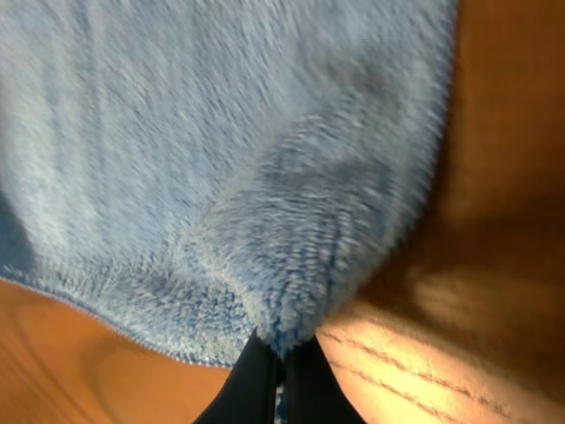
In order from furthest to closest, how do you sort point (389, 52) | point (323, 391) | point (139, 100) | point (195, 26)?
point (139, 100) > point (195, 26) > point (389, 52) > point (323, 391)

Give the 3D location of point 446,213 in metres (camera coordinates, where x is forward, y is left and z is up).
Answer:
(0.088, -0.038, 0.000)

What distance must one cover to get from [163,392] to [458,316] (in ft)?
0.439

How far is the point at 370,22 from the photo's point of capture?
9.1cm

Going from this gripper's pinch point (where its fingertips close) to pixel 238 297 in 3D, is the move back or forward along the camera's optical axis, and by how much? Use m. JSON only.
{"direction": "forward", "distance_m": 0.030}

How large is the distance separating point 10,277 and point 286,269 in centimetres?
20.5

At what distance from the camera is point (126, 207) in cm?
15.7

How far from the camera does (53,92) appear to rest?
0.177 m

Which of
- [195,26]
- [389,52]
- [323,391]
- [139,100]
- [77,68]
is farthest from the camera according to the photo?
[77,68]

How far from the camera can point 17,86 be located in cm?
19.7

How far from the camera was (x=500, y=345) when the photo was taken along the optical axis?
0.285ft

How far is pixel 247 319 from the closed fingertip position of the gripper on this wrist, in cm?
3.1

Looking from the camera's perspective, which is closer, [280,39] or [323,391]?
[323,391]

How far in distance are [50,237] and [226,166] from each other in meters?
0.132

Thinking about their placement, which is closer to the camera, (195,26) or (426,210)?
(426,210)

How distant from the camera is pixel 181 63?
5.00 inches

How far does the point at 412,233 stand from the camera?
92 mm

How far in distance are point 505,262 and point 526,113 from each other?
32mm

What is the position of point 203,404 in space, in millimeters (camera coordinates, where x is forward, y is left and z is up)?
(152, 32, -77)

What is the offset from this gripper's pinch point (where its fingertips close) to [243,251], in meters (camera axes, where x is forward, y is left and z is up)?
(0.023, 0.011, 0.022)

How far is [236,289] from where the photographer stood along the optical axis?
0.405 ft

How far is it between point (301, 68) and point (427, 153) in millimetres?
41

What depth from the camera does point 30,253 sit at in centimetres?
21.6

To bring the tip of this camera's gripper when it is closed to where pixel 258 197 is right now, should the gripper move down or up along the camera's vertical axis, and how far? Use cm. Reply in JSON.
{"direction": "up", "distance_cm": 3.9}

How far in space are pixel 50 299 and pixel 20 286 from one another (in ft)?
0.132

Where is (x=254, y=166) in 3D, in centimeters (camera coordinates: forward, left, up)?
(11.8, 0.9, 1.4)

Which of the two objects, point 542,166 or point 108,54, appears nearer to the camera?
point 542,166
